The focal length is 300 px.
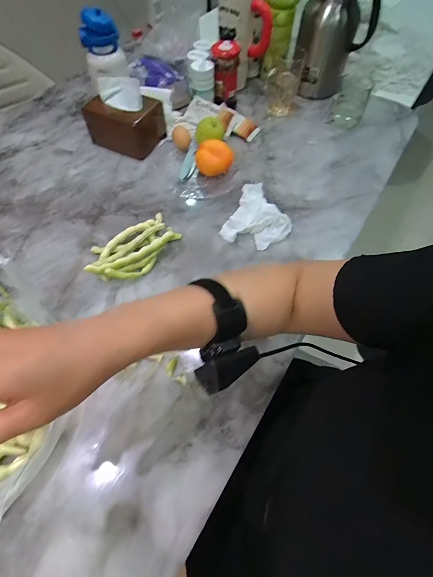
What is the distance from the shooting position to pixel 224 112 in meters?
0.704

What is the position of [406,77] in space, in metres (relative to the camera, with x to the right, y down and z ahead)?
(0.638, -0.709, 1.022)

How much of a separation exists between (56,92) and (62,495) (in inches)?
37.68

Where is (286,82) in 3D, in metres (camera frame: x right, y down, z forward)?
(0.172, -0.505, 0.743)

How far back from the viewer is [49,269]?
538mm

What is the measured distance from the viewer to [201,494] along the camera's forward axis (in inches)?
14.31

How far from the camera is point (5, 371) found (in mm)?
189

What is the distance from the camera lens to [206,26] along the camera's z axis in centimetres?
75.5

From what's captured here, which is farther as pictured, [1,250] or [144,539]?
[1,250]

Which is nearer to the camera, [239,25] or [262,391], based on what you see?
[262,391]

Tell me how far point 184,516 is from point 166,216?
474mm

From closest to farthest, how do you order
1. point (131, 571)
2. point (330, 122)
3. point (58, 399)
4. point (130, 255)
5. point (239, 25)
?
1. point (58, 399)
2. point (131, 571)
3. point (130, 255)
4. point (239, 25)
5. point (330, 122)

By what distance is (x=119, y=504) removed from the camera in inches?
14.24

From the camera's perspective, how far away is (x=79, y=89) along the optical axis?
82.1 cm

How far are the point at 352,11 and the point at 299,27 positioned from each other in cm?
11.8

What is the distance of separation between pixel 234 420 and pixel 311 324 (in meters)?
0.179

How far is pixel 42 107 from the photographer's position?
78.5cm

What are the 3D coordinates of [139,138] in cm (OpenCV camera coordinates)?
(-15.7, -30.5, 62.0)

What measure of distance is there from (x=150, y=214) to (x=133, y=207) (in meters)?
0.041

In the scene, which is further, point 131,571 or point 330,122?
point 330,122

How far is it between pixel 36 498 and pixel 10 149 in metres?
0.715

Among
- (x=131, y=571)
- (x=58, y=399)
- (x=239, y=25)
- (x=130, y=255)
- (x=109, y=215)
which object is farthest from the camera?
(x=239, y=25)

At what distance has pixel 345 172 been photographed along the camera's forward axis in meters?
0.682
